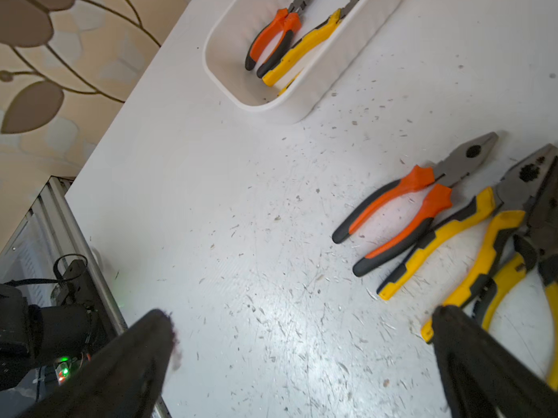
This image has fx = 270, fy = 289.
lens-to-yellow-and-black plier @ <282, 66> distance ... 338 mm.
the yellow-and-black plier @ <282, 66> lateral side relative to the gripper ... Left.
finger-to-pliers @ <469, 155> gap ... 212 mm.
Vertical direction from the gripper's centerline to the yellow-and-black plier @ <282, 66> in wrist view ... Up.
